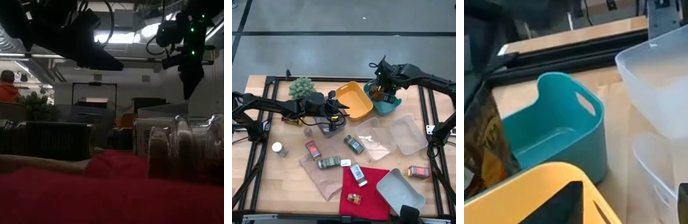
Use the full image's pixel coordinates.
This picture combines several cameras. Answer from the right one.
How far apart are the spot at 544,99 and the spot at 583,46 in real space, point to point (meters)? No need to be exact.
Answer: 0.21 m.
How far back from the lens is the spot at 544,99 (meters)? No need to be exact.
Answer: 0.43 m.
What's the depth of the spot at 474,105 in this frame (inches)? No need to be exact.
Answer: 12 in.
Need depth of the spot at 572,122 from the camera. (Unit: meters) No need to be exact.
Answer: 0.43 m.
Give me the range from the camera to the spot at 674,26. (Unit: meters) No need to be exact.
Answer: 0.56 m.
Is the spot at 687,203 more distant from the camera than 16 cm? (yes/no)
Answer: No.
